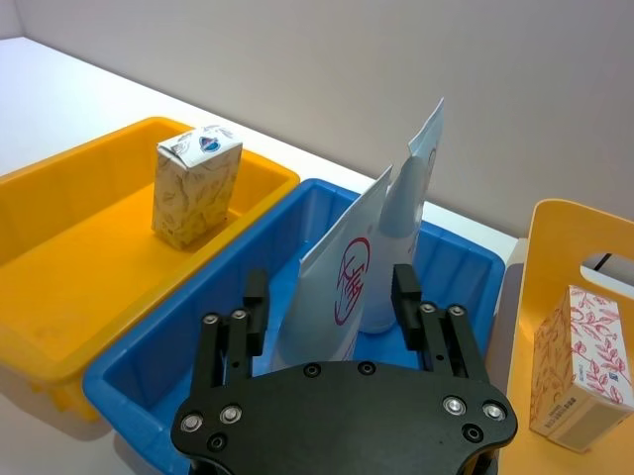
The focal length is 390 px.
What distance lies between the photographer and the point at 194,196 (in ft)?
1.02

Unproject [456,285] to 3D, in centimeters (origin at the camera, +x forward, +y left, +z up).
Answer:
(32.5, -11.5, -4.2)

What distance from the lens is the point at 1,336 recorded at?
7.68 inches

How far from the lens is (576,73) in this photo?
34.3 centimetres

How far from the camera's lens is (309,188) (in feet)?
1.13

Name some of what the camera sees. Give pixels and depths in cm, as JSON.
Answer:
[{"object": "white box", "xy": [580, 369], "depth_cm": 24.0}]

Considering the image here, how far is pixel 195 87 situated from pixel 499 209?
438mm

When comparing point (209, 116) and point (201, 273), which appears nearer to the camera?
point (201, 273)

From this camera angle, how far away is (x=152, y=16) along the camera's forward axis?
0.51m

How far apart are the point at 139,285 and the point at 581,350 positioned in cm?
32.1

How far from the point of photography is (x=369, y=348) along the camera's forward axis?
30.2 centimetres

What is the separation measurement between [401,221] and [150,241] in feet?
0.76

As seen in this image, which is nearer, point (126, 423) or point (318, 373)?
point (318, 373)

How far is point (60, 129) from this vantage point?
18.08 inches

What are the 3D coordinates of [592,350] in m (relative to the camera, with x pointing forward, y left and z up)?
(0.253, -0.180, -0.076)

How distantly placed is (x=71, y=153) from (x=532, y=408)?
0.41m

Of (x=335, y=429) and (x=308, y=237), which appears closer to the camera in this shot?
(x=335, y=429)

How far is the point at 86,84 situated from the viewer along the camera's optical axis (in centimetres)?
54.4
